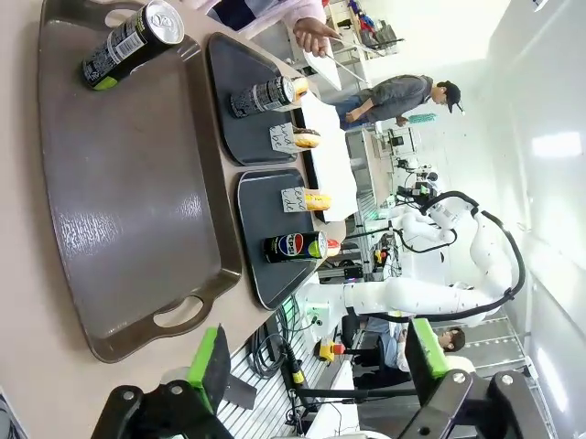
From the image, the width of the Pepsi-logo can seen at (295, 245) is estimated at 0.046 m.
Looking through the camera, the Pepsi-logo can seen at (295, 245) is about 0.611 m away.
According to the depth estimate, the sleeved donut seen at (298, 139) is 0.730 m from the camera.
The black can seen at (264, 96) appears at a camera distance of 0.542 m.
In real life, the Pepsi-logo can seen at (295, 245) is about 0.120 m long.
